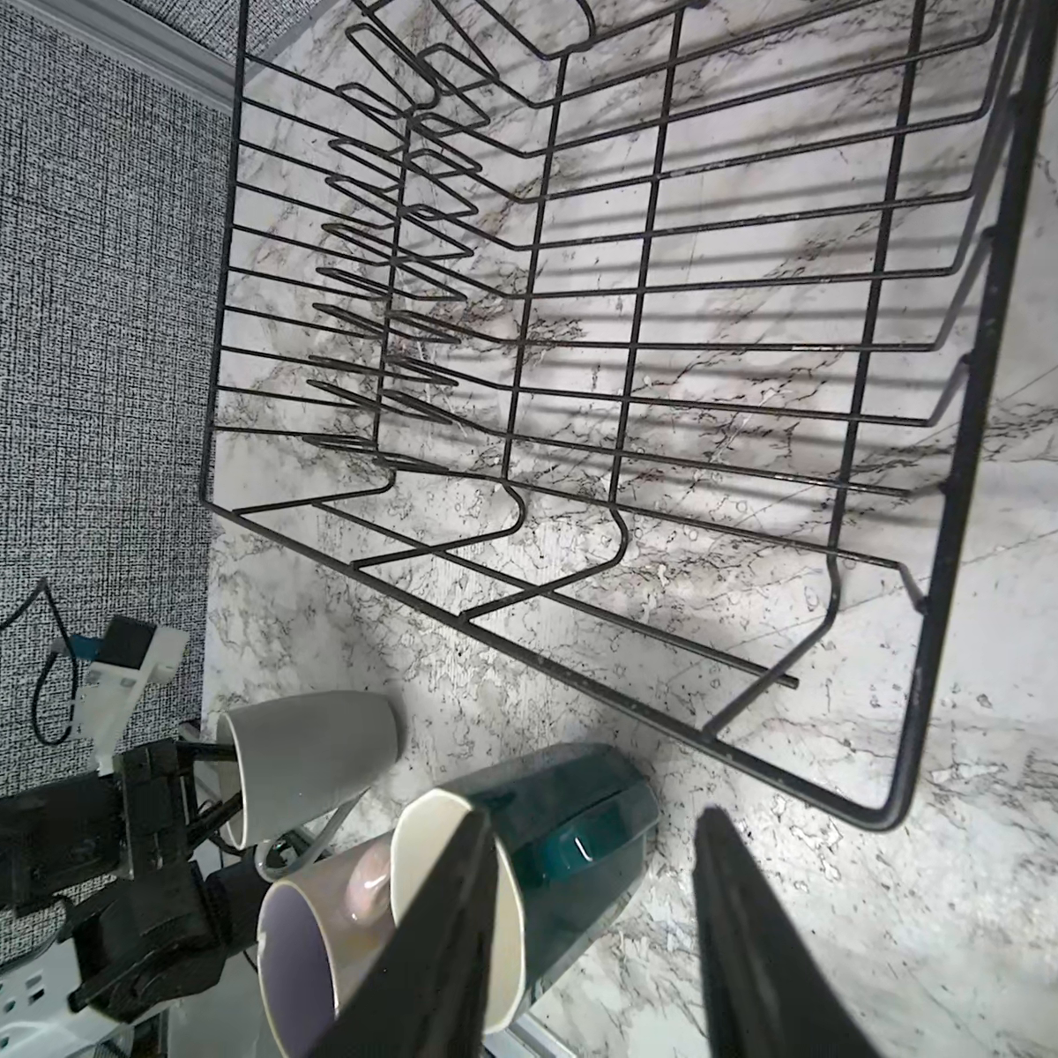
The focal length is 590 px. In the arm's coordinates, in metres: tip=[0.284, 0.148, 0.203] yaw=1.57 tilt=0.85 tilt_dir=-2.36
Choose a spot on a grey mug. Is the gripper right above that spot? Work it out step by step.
Grey mug: at (316, 761)
Spot straight below the gripper: (870, 672)
Gap right in the image ≈ -0.331 m
Gap up in the image ≈ -0.077 m
Image right, in the arm's axes = (cos(yaw), sin(yaw)) = (cos(1.57), sin(1.57)) = (0.001, 1.000)
Image up, in the arm's axes = (-sin(yaw), cos(yaw)) = (-1.000, 0.001)
Move = gap right · image right + gap up · image up = -0.331 · (0.001, 1.000) + (-0.077) · (-1.000, 0.001) = (0.077, -0.331) m
Goal = tip + move = (0.284, 0.148) + (0.077, -0.331) = (0.361, -0.183) m
Distance to move = √(0.077² + (-0.331)²) = 0.340 m
Lined up (within 0.02 m)? 0.340 ≥ 0.02, so no
